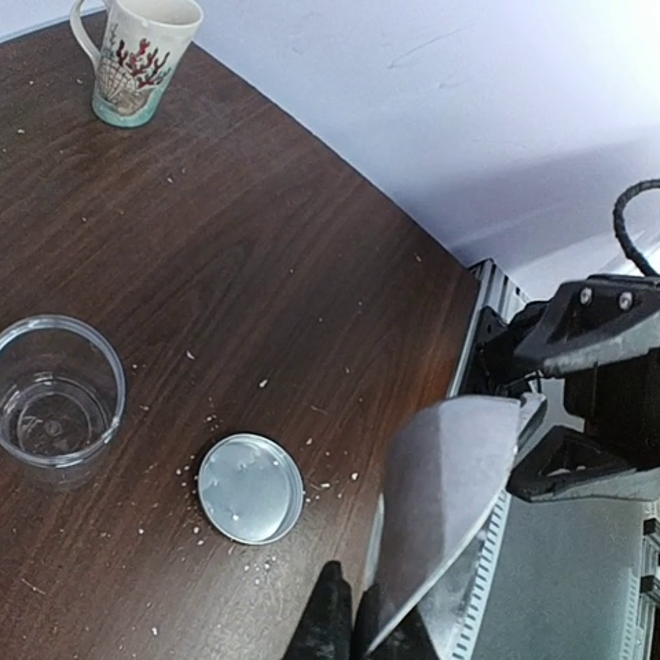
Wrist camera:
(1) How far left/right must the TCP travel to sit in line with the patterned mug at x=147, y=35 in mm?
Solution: Maybe 195 mm to the left.
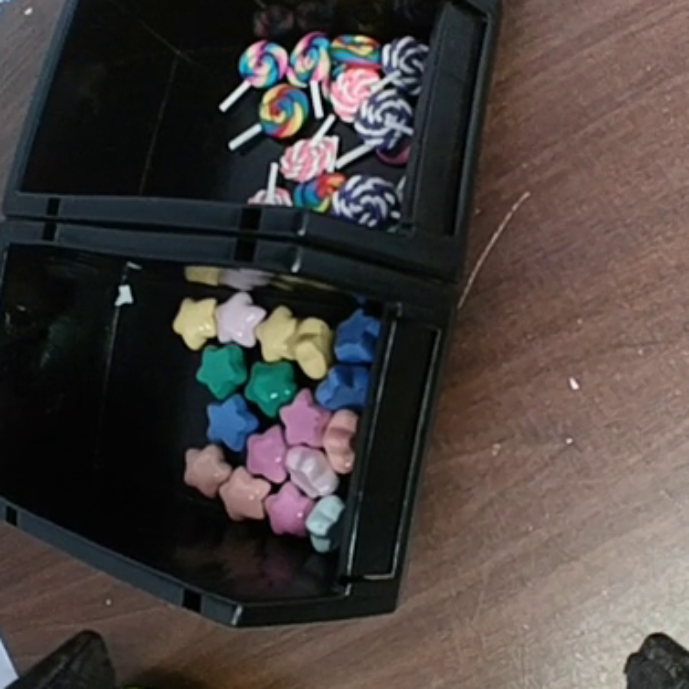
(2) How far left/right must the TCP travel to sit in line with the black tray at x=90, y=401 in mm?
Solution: Maybe 137 mm to the left.
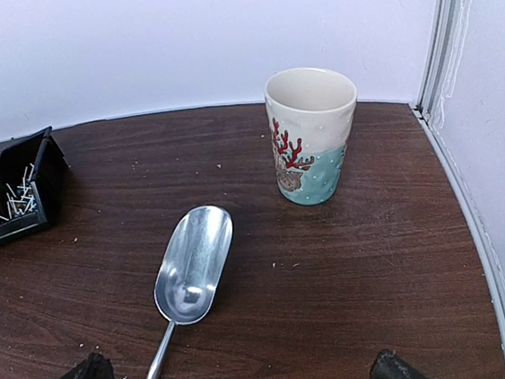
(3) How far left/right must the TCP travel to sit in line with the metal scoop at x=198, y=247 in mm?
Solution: Maybe 38 mm to the left.
